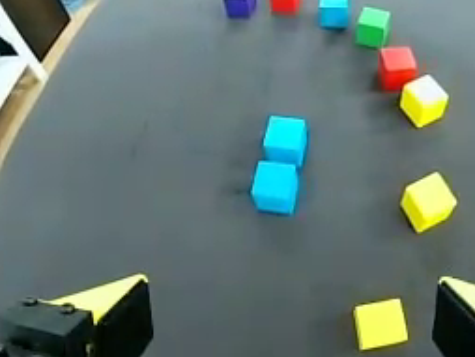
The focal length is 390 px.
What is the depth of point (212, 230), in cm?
31.6
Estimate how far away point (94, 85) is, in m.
0.430
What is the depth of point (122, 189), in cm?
34.6
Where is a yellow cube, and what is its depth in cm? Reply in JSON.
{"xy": [378, 318], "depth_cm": 23.9}
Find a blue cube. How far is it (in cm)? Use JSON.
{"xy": [275, 182], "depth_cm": 30.6}
